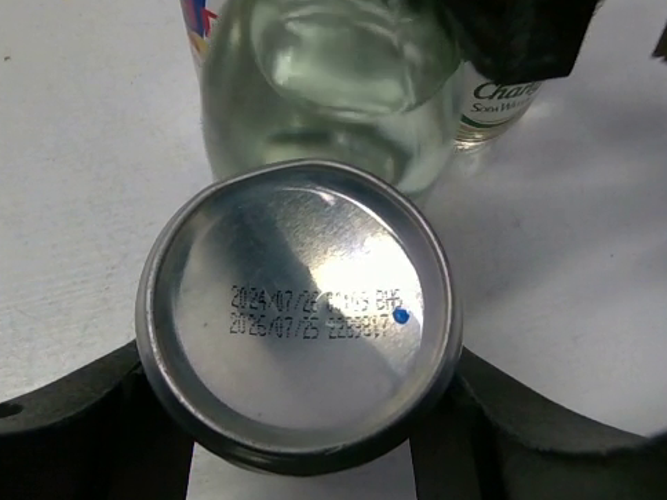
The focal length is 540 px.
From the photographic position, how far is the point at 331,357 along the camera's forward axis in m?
0.095

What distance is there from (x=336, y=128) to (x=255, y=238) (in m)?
0.038

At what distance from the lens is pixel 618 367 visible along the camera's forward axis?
225 mm

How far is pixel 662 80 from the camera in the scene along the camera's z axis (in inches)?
11.11

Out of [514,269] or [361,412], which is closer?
[361,412]

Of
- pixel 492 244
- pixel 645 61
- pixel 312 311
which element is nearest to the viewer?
pixel 312 311

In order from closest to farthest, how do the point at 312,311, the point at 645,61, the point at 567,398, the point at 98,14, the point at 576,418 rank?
1. the point at 576,418
2. the point at 312,311
3. the point at 567,398
4. the point at 98,14
5. the point at 645,61

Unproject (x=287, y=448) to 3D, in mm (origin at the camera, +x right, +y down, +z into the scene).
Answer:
(-7, 32, 86)

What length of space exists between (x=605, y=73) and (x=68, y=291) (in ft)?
0.912

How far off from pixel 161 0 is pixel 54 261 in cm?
14.2

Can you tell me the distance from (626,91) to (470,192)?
0.108 metres

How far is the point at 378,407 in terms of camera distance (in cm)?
9.1

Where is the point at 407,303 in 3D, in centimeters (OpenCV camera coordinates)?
(1.3, 1.0, 9.9)

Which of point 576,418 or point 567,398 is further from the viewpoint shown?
point 567,398

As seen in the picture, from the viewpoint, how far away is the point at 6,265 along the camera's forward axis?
0.702 ft

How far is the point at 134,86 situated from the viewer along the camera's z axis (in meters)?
0.249

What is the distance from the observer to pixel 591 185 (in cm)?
25.5

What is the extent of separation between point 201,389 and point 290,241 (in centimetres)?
3.1

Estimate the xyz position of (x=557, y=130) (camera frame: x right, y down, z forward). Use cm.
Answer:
(11.0, -5.9, 26.4)

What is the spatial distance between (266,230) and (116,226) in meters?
0.144

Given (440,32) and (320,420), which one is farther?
(440,32)

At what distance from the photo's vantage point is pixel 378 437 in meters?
0.088

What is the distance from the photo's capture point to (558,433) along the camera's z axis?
6.5cm
